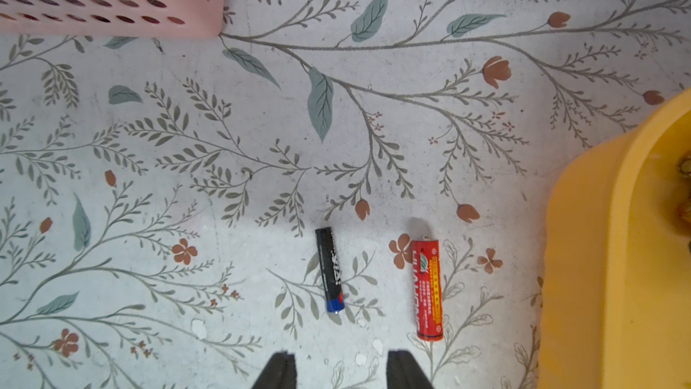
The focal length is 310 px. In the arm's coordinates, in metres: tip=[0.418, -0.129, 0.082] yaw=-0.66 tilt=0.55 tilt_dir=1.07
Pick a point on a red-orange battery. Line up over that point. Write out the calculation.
Red-orange battery: pixel (427, 278)
Spot straight below the gripper: (364, 298)
Error right in the image ≈ 0.034 m
Error up in the image ≈ 0.014 m
Image right, in the arm's axes = (cos(yaw), sin(yaw)) = (cos(-0.66), sin(-0.66)) = (0.790, -0.613)
Image up, in the arm's axes = (-sin(yaw), cos(yaw)) = (0.613, 0.790)
Move = error right · image right + error up · image up = 0.034 · (0.790, -0.613) + 0.014 · (0.613, 0.790) = (0.035, -0.010) m
Target = tip + move = (0.418, -0.129) + (0.035, -0.010) = (0.453, -0.139) m
Distance to move = √(0.035² + (-0.010)²) = 0.036 m
Lined up already (within 0.02 m)? 0.036 ≥ 0.02, so no
